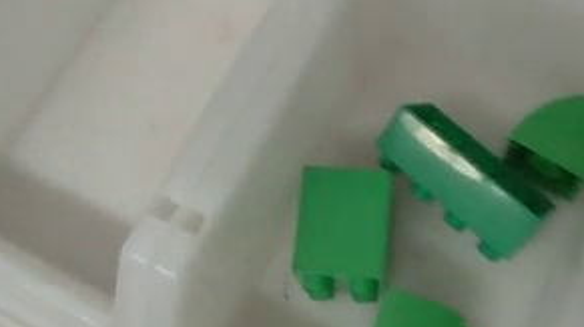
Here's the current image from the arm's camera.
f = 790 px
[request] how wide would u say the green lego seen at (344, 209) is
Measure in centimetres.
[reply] about 3.1 cm
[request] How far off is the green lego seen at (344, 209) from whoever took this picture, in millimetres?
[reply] about 274 mm
